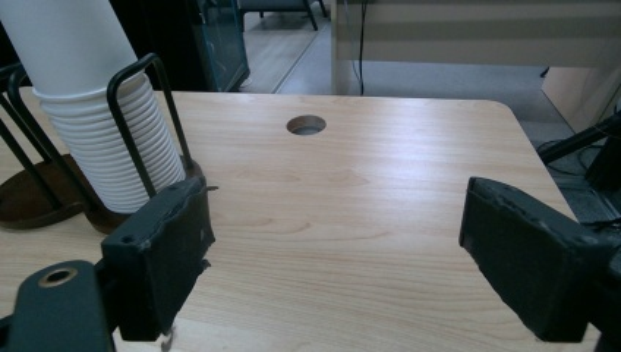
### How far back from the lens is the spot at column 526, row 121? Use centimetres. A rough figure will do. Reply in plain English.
In camera coordinates, the spot at column 526, row 121 has a depth of 161 centimetres.

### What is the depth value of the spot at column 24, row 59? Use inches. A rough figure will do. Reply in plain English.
The camera sees the spot at column 24, row 59 at a depth of 8 inches.

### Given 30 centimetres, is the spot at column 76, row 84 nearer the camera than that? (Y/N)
Y

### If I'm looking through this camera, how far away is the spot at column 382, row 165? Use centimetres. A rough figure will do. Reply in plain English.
Seen from the camera, the spot at column 382, row 165 lies at a depth of 33 centimetres.

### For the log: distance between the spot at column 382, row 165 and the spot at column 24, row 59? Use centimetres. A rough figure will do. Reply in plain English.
The 3D distance between the spot at column 382, row 165 and the spot at column 24, row 59 comes to 29 centimetres.

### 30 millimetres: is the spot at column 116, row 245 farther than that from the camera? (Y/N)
Y

